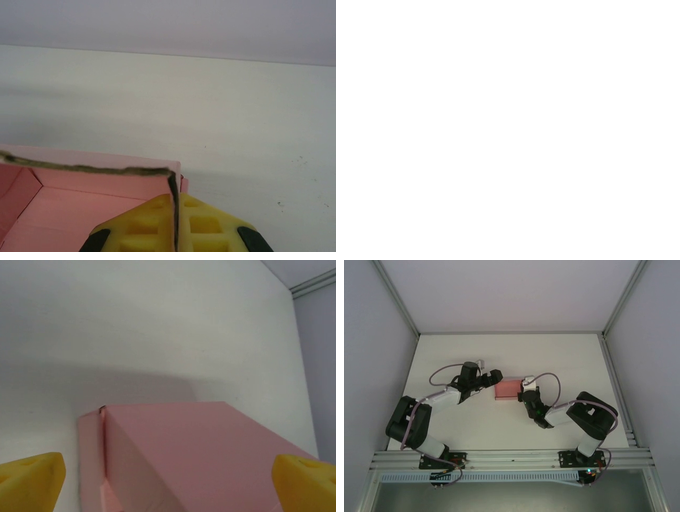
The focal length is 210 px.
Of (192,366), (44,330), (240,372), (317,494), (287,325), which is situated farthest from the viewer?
(287,325)

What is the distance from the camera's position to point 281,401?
1.455 ft

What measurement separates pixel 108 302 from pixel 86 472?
0.482 ft

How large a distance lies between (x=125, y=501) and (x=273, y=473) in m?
0.080

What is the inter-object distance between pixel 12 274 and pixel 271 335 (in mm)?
466

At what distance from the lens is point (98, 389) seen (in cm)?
17.7

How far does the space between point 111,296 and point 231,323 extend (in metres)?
0.222

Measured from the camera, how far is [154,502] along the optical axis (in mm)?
100

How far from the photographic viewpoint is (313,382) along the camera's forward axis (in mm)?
590

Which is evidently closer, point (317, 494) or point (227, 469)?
point (317, 494)

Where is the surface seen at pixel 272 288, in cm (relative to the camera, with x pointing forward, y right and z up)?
(51.5, 25.5, 23.8)

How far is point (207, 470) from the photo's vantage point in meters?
0.112

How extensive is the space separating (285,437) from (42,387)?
1.440 ft

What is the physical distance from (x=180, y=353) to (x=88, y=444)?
152 millimetres

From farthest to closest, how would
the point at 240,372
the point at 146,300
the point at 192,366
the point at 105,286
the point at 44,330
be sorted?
the point at 240,372, the point at 192,366, the point at 146,300, the point at 105,286, the point at 44,330

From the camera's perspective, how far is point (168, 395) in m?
0.231

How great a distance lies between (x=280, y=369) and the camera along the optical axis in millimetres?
469

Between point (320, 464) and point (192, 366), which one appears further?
point (192, 366)

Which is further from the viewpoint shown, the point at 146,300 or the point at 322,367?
the point at 322,367

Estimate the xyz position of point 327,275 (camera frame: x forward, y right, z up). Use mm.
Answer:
(583, 438, 305)

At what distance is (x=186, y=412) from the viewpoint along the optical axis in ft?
0.545

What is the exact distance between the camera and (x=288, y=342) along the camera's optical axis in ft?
1.745

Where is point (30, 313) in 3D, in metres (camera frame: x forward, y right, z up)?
(0.151, -0.100, 0.052)
